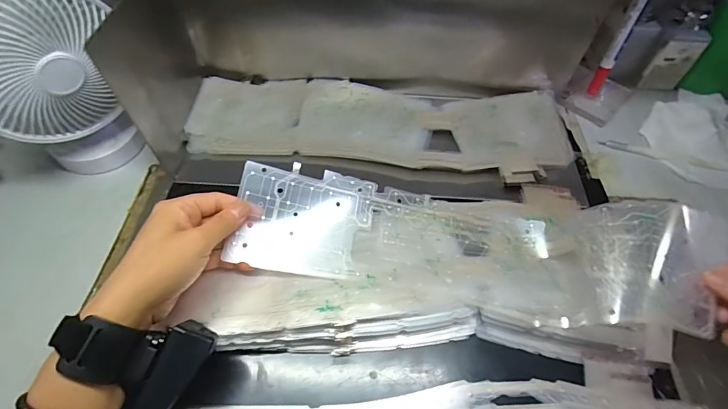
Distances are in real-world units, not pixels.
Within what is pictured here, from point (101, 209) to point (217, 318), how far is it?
237mm

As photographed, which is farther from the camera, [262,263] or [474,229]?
[474,229]

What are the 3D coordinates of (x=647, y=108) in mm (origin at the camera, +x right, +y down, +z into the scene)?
(371, -125, 505)

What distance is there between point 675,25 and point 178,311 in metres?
0.64

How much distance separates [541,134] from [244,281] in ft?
1.25

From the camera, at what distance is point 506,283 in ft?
1.13

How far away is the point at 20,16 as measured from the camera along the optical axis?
305mm

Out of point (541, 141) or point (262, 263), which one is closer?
point (262, 263)

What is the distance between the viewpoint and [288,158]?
454 millimetres

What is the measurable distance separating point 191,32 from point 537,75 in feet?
1.42

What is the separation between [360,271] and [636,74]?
0.49 meters

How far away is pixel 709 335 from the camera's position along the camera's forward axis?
0.30 meters

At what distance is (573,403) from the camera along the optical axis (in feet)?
1.03

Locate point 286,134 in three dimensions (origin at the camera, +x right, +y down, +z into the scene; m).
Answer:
(-0.093, -0.084, 0.465)

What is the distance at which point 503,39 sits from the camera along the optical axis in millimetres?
461

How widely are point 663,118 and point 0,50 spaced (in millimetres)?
694

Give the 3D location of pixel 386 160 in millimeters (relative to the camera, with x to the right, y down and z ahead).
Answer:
(26, -50, 446)

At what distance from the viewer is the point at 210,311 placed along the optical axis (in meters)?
0.32

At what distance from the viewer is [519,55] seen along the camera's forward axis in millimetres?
475

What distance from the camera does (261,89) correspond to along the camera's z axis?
1.647 ft

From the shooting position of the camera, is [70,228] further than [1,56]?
Yes

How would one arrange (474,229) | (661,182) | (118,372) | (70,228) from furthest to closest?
(661,182) → (70,228) → (474,229) → (118,372)

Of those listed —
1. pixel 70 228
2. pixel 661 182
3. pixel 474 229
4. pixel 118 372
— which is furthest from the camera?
pixel 661 182
